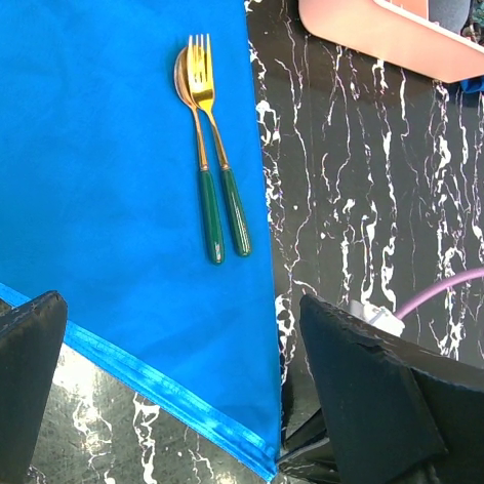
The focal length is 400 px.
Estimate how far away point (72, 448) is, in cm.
30.3
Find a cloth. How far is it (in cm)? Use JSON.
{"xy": [28, 144], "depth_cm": 28.0}
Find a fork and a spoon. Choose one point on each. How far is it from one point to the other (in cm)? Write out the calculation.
Fork: at (199, 53), depth ≈ 33.1 cm
Spoon: at (207, 194), depth ≈ 34.7 cm
Offset across the image ≈ 11.5 cm
Depth offset = 34.7 − 33.1 = 1.6 cm
Distance = √(offset across the image² + depth offset²) = √(11.5² + 1.6²) = 11.6 cm
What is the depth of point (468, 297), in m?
0.58
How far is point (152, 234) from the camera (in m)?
0.33
